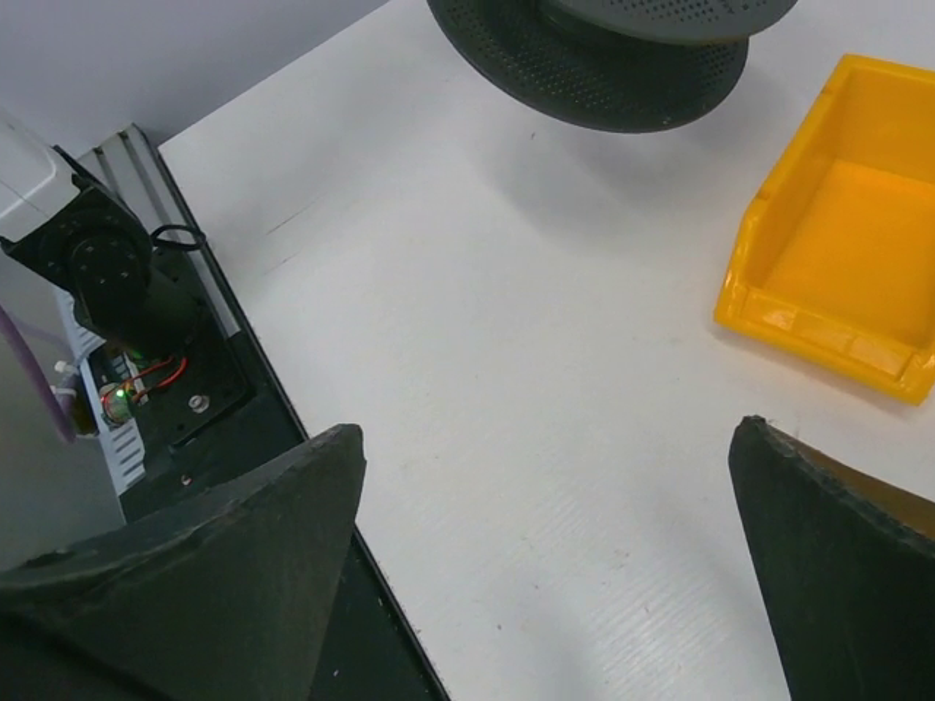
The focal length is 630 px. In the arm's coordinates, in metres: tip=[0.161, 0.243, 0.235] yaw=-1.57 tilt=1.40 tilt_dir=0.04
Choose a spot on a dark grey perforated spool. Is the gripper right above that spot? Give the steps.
Dark grey perforated spool: at (599, 79)
Spot straight below the gripper: (642, 590)
Offset right in the image ≈ 0.008 m (as if seen from straight overhead; perspective puts the point's pixel left of the landing spot)
Offset up in the image ≈ 0.240 m
Image right, in the arm's axes = (cos(yaw), sin(yaw)) = (cos(-1.57), sin(-1.57)) = (0.001, -1.000)
Image up, in the arm's axes = (-sin(yaw), cos(yaw)) = (1.000, 0.001)
Move = offset right × image right + offset up × image up = 0.008 × (0.001, -1.000) + 0.240 × (1.000, 0.001) = (0.240, -0.008) m
Goal = tip + move = (0.161, 0.243) + (0.240, -0.008) = (0.401, 0.235) m
Length of the move = √(0.240² + (-0.008)²) = 0.240 m
Lined up (within 0.02 m)? 0.240 ≥ 0.02, so no
